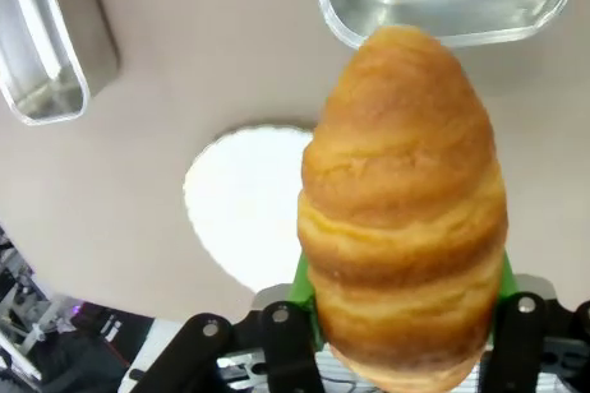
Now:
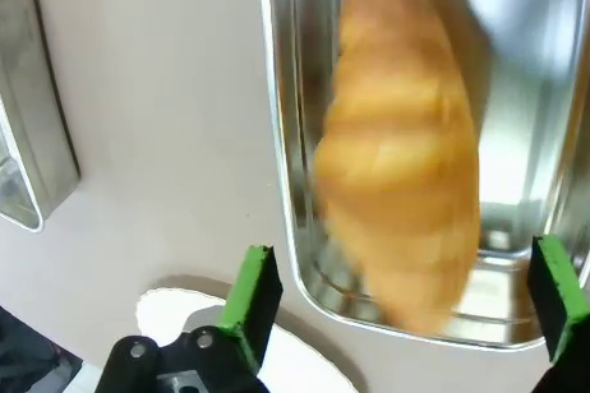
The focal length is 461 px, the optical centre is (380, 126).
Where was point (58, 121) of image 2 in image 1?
[98, 9]
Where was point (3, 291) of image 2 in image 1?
[58, 268]
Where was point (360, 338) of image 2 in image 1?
hidden
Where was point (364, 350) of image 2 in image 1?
hidden
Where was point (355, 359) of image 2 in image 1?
hidden
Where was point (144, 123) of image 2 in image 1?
out of view
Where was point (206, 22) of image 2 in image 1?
out of view
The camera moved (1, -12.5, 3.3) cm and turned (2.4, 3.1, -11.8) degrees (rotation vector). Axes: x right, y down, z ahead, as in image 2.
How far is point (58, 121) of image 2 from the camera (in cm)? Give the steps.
Same point in image 1: (98, 9)
Lens distortion: too large to triangulate
Depth by eye ~ 27.6 cm
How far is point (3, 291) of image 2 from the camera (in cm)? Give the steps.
Same point in image 1: (58, 268)
Lens distortion: too large to triangulate
Depth by eye ~ 52.6 cm
